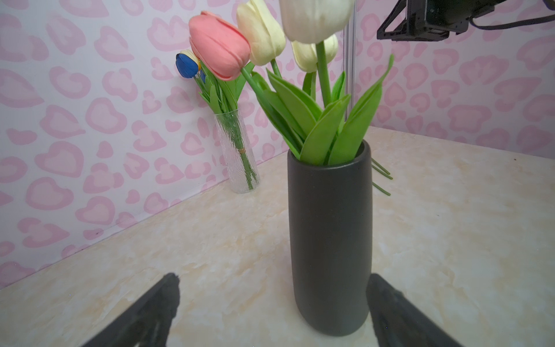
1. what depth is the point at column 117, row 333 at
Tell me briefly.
Somewhere near 6 cm.
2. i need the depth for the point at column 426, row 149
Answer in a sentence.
The depth is 53 cm.
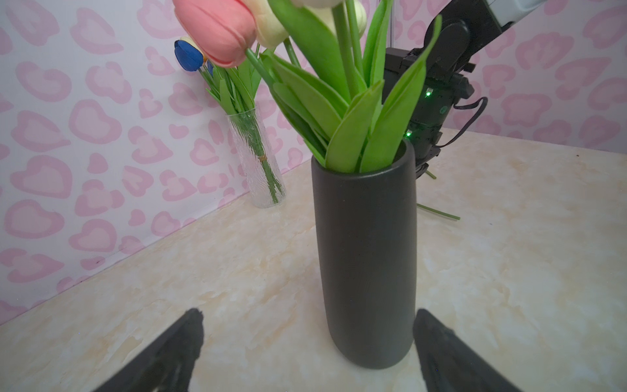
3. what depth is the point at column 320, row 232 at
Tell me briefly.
Somewhere near 17 cm.
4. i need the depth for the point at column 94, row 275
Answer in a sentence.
The depth is 47 cm.
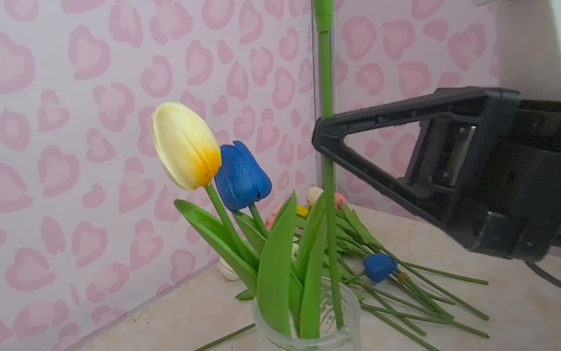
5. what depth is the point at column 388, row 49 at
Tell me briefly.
Somewhere near 75 cm.
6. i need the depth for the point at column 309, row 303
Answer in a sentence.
The depth is 23 cm.
